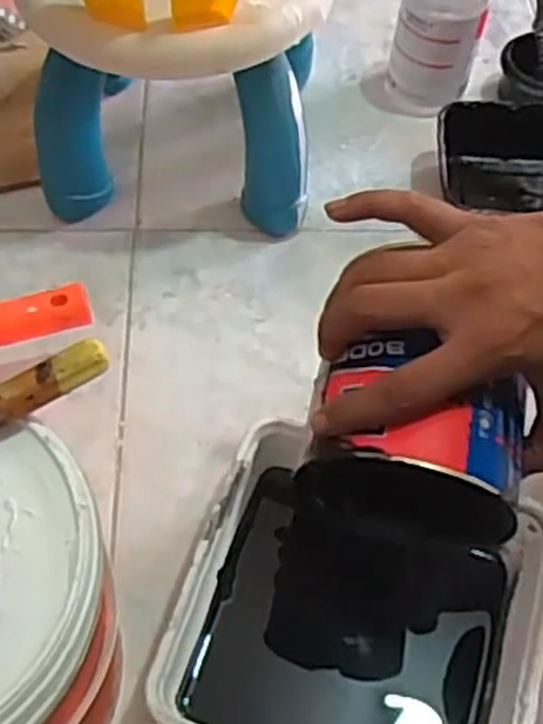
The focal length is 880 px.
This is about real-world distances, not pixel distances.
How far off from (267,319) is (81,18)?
0.26 meters

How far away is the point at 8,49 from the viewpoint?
833 millimetres

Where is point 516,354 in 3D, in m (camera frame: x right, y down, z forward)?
(0.107, -0.004, 0.397)

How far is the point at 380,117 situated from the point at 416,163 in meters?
0.06

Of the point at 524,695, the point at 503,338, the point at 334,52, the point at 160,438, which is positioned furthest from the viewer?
the point at 334,52

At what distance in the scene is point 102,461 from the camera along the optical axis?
625 millimetres

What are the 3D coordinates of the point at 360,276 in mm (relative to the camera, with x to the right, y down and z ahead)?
(42, -41, 426)

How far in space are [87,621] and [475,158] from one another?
557mm

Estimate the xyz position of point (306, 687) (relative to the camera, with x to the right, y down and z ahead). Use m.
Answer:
(0.026, 0.250, 0.700)

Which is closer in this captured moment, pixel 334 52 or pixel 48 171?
pixel 48 171

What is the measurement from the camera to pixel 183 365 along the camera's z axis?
66.7 cm

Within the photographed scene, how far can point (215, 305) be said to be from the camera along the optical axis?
696mm

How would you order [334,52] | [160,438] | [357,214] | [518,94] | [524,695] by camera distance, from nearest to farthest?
[357,214], [524,695], [160,438], [518,94], [334,52]

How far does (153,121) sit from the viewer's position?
788 millimetres

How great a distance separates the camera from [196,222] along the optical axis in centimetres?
74.2

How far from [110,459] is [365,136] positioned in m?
0.38

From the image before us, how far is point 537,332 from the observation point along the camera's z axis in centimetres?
39.8

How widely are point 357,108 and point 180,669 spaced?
0.53m

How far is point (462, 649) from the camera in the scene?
2.346 feet

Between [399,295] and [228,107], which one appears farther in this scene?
[228,107]

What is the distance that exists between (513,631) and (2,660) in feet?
1.03

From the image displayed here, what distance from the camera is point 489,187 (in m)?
0.79
